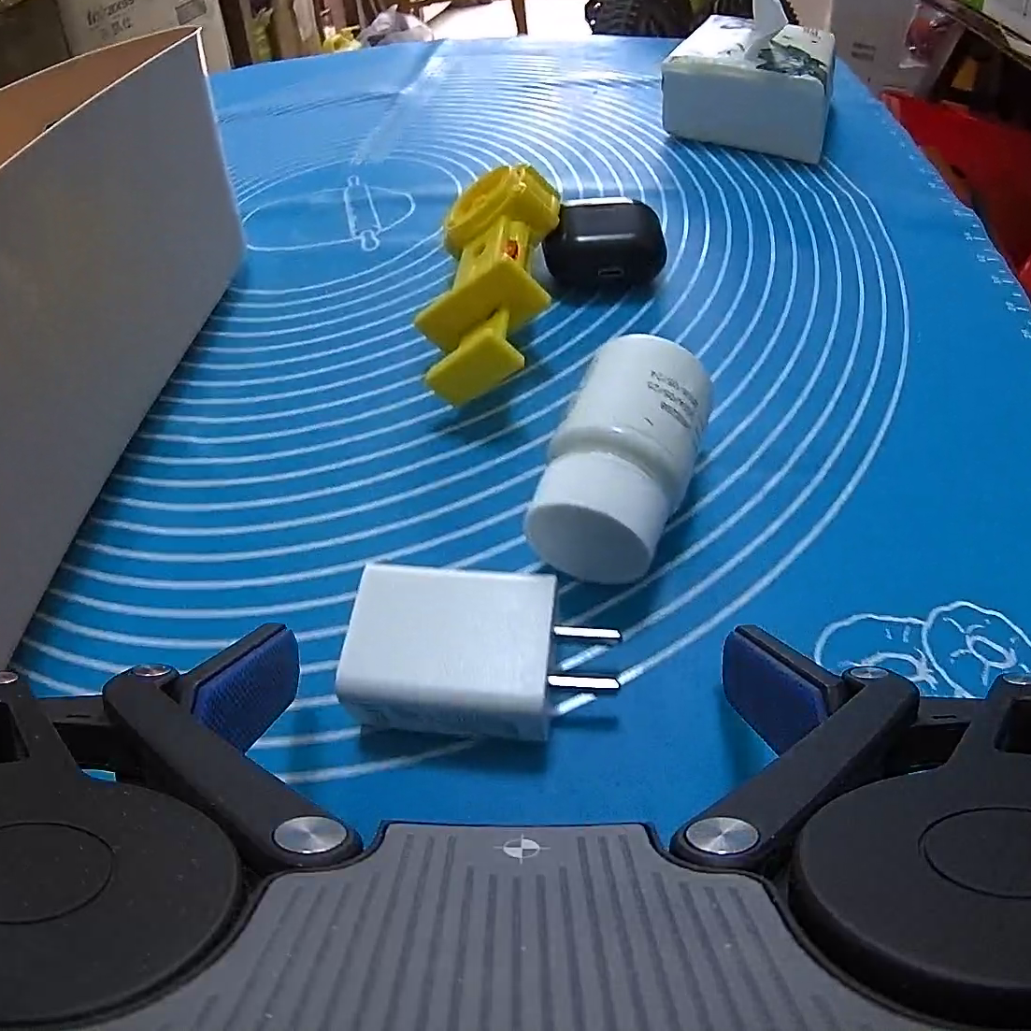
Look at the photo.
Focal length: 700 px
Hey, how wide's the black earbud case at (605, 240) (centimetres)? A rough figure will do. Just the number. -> 5
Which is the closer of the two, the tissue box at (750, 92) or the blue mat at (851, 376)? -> blue mat
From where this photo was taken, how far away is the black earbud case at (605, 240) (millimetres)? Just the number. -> 245
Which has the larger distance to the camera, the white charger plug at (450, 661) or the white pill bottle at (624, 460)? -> white pill bottle
